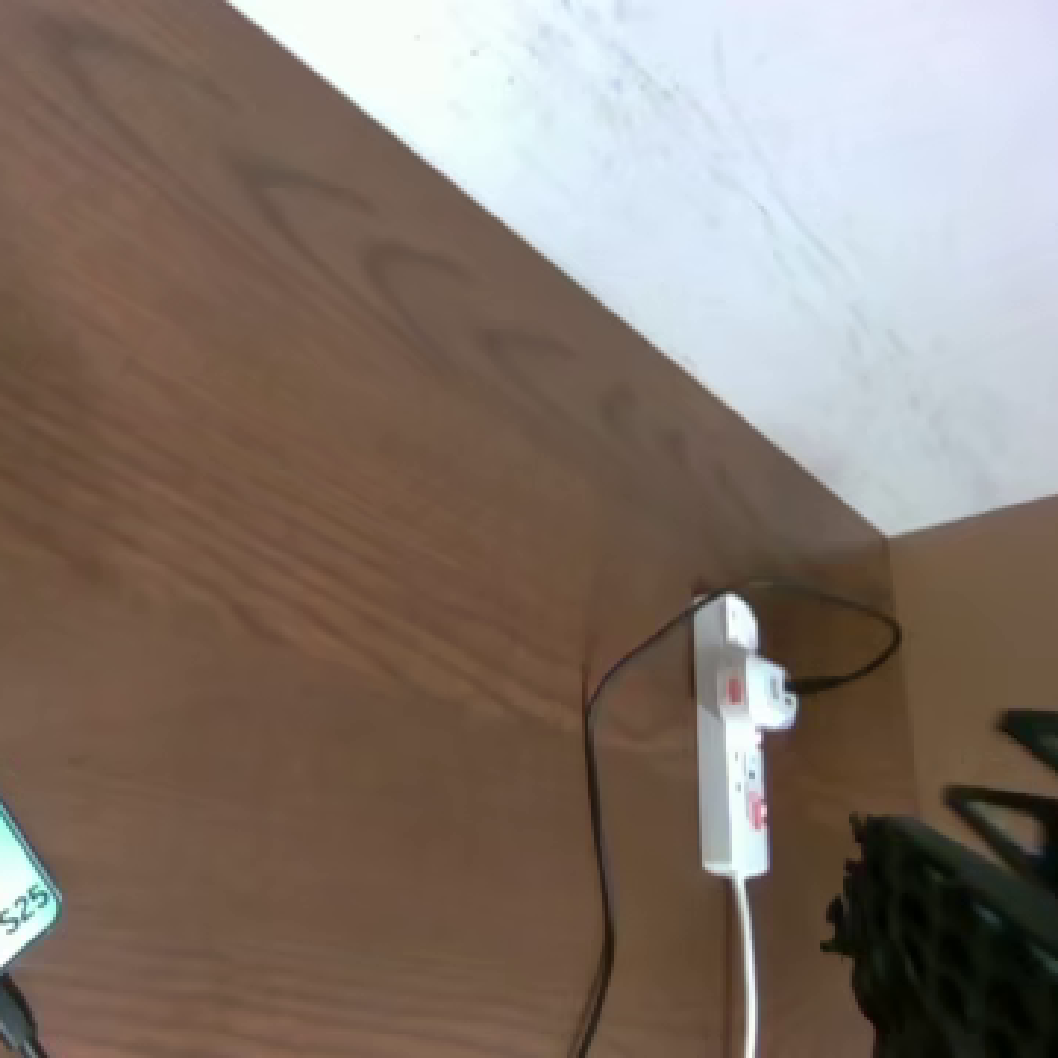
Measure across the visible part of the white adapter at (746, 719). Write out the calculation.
True span ≈ 19.8 cm
Edges: (742, 600), (753, 873)
Span in pixels = √((753 − 742)² + (873 − 600)²) = 273 px
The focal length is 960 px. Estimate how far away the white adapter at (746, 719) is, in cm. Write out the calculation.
Distance = focal length × true span ÷ span in pixels = 960 × 19.8 ÷ 273 = 69.6 cm
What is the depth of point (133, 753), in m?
0.392
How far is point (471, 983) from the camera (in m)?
0.492
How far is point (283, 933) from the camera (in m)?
0.421
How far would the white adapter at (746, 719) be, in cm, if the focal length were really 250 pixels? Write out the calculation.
Distance = focal length × true span ÷ span in pixels = 250 × 19.8 ÷ 273 = 18.1 cm
